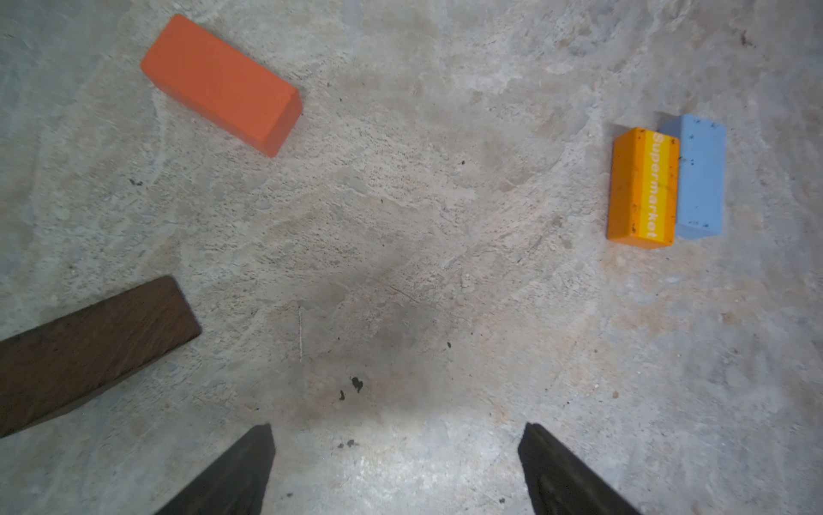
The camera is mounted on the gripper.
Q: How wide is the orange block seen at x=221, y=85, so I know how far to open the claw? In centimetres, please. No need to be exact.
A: Close to 3 centimetres.
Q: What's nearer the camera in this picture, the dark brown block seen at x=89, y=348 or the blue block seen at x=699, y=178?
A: the dark brown block
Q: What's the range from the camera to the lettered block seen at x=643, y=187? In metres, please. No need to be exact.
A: 0.15 metres.
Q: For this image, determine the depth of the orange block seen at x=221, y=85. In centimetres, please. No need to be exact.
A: Somewhere near 13 centimetres.
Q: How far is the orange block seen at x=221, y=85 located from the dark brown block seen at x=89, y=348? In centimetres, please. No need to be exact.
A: That's roughly 12 centimetres.
